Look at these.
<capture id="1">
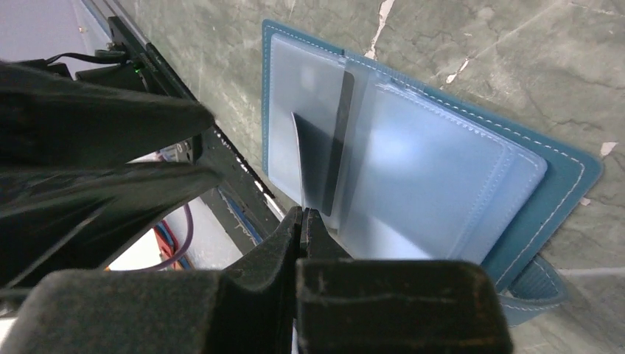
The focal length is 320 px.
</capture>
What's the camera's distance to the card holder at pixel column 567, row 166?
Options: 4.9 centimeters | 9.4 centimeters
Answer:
9.4 centimeters
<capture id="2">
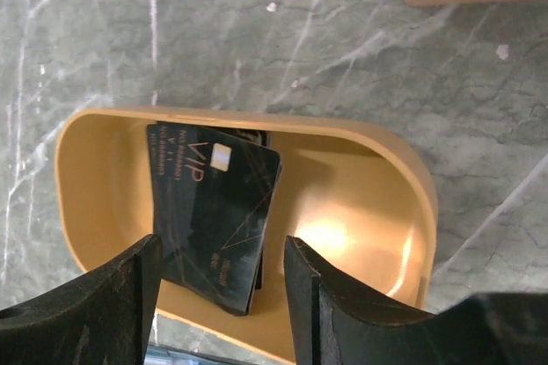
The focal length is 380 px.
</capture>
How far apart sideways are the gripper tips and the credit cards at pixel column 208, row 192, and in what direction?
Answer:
left 0.8 centimeters
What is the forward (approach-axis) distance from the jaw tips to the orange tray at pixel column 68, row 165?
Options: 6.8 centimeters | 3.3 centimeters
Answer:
6.8 centimeters
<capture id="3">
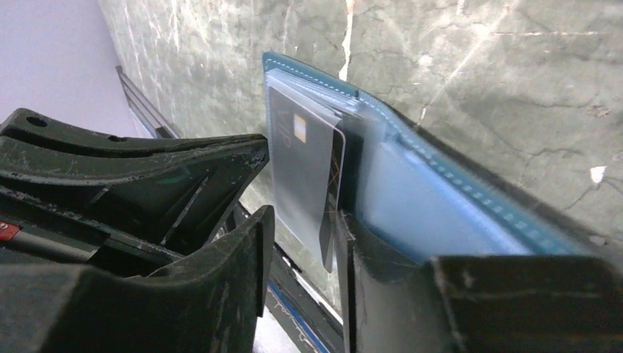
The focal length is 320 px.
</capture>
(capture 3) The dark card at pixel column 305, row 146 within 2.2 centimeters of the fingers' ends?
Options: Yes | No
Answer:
No
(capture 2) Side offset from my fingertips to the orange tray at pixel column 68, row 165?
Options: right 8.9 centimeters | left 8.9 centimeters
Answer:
left 8.9 centimeters
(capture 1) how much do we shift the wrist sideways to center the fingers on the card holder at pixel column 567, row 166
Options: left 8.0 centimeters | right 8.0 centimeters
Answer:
right 8.0 centimeters
